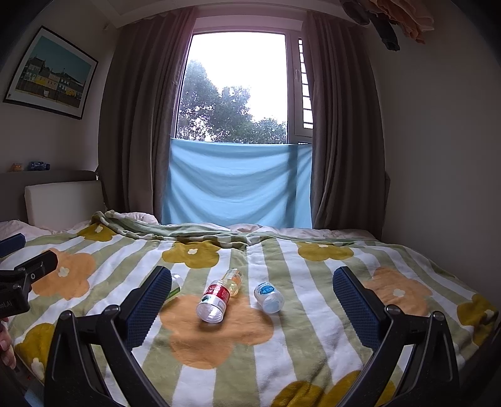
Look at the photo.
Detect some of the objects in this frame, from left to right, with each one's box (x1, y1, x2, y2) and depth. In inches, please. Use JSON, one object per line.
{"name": "grey curtain", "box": [98, 8, 196, 220], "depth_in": 38.2}
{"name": "light blue cloth", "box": [162, 139, 312, 228], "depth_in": 51.1}
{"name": "white plastic bottle", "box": [164, 274, 184, 304], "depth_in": 20.9}
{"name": "white plastic bottle", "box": [196, 280, 231, 323], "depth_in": 15.1}
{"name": "white plastic bottle", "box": [254, 282, 284, 314], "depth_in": 16.5}
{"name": "grey curtain", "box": [302, 12, 385, 238], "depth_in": 44.8}

